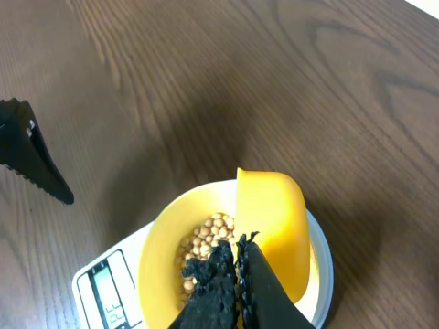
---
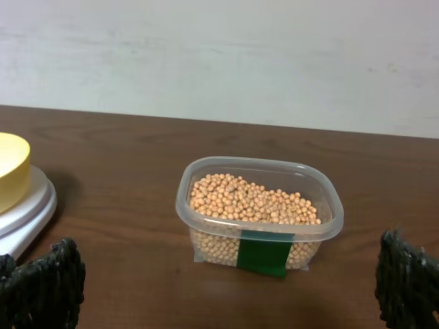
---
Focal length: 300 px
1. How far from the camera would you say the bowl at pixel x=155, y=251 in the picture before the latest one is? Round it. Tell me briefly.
It's 21 cm away.
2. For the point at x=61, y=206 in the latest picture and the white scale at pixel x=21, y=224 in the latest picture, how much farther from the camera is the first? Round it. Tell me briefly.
The point at x=61, y=206 in the latest picture is 7 cm farther back.
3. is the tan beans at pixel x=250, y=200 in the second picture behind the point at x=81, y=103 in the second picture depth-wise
No
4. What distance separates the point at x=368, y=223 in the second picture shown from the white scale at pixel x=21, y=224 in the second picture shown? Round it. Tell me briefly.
Straight line: 38 cm.
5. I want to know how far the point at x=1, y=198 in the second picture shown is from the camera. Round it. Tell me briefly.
It's roughly 28 cm from the lens.
